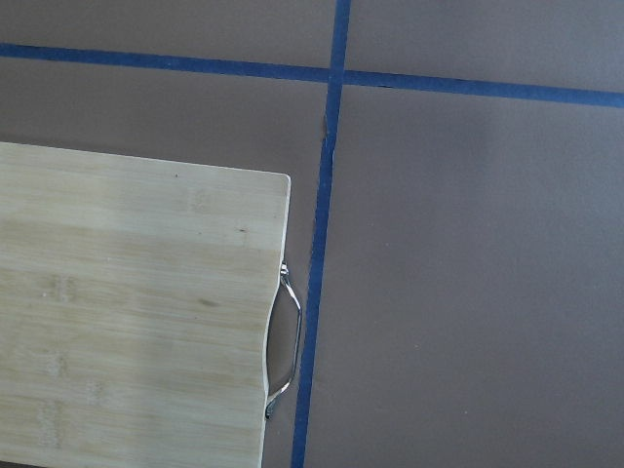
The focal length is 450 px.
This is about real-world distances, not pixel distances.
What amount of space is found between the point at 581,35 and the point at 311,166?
21.4 cm

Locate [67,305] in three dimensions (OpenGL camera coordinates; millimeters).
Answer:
(-183, -54, -335)

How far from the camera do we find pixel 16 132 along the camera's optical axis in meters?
0.343

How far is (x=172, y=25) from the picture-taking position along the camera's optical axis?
0.334m

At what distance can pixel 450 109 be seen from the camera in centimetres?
32.8

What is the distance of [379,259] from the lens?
13.24 inches

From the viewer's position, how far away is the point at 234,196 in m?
0.326

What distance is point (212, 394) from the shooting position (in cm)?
33.6

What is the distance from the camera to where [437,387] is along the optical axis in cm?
33.9

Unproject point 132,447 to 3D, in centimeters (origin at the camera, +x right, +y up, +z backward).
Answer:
(-13.7, -16.2, -34.1)

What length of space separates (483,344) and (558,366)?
5.8cm

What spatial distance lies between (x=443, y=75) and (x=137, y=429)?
347 millimetres

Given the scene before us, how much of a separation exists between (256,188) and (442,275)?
151mm

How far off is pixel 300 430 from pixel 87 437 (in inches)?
6.39

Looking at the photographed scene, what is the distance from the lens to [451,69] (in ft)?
1.071

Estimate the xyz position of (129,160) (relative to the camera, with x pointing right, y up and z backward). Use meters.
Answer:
(-0.134, 0.053, -0.329)

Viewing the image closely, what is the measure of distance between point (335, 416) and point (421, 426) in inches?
2.57

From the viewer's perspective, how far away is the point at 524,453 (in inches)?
13.33
